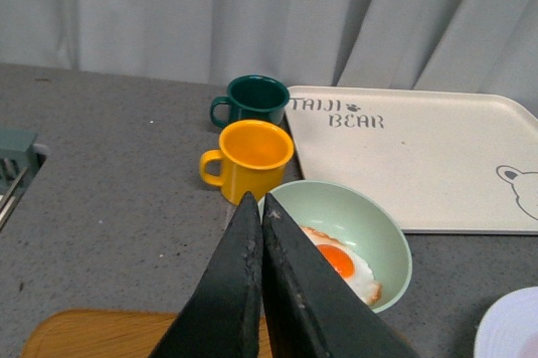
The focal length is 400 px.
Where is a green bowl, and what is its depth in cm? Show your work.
Location: (377, 223)
Opposite edges: (309, 180), (405, 291)
Span in pixels = √((405 - 309)² + (291 - 180)²) = 147 px
True span ≈ 12.3 cm
Depth = focal length × true span / span in pixels = 400 × 12.3 / 147 = 33.5 cm
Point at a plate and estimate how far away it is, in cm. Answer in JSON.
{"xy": [510, 332], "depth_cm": 31.0}
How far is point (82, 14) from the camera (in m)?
0.580
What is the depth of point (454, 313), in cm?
34.9
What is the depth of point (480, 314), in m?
0.350
